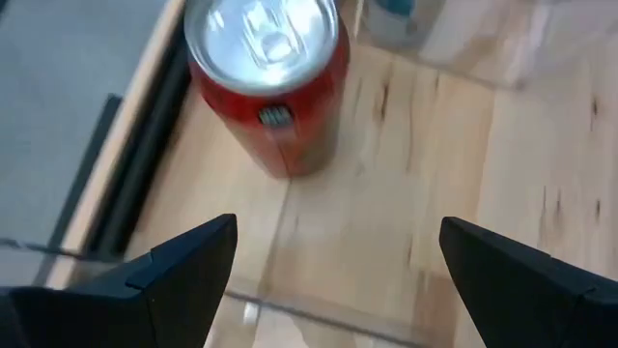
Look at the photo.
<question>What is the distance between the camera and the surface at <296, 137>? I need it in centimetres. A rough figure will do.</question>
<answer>The camera is 13 cm from the surface at <296, 137>.</answer>
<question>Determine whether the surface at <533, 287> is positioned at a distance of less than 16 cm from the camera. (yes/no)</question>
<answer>yes</answer>
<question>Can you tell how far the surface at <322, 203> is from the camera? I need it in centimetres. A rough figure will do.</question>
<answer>Roughly 22 cm.</answer>
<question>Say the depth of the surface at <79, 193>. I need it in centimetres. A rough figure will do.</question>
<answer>The depth is 22 cm.</answer>
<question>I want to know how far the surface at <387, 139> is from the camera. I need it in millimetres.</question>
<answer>About 230 mm.</answer>
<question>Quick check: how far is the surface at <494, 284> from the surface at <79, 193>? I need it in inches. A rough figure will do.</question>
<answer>10 in or so.</answer>
